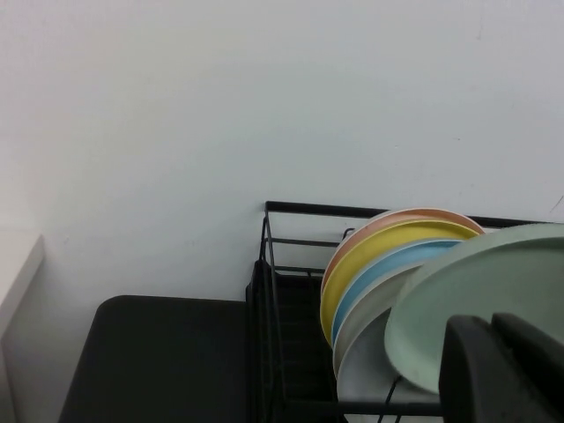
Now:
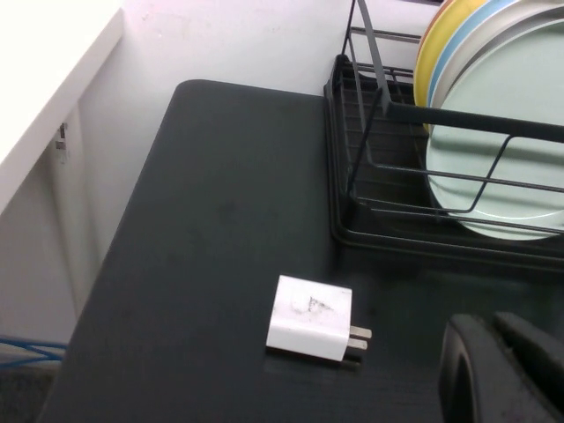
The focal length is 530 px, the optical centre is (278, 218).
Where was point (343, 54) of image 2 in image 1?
[261, 260]
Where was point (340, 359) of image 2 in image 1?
out of view
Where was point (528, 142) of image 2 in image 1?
[421, 398]
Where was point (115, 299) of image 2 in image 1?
out of view
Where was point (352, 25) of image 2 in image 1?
[267, 236]
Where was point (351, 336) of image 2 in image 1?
out of view
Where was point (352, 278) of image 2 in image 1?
out of view
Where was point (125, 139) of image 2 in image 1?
[49, 346]
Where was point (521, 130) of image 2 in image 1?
[407, 410]
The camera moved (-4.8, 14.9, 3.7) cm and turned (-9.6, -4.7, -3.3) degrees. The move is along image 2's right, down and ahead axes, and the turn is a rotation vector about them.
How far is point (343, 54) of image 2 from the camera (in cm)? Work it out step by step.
In image 1: (261, 260)
Lens distortion: small
With the camera's turn undone = (261, 260) rotated by (9.6, 4.7, 3.3) degrees = (305, 171)
Disparity in y = 171 - 54 = 117 px
Pixels from centre = 171 - 218 = -47 px
Depth = (focal length * move down - pixels from centre * move ahead) / disparity = (530 * 14.9 - (-47) * 3.7) / 117 = (7897 - (-173.9)) / 117 = 8070.9 / 117 = 69.0 cm
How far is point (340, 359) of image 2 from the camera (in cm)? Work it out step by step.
In image 1: out of view, so can't triangulate
Depth ~ 36.0 cm
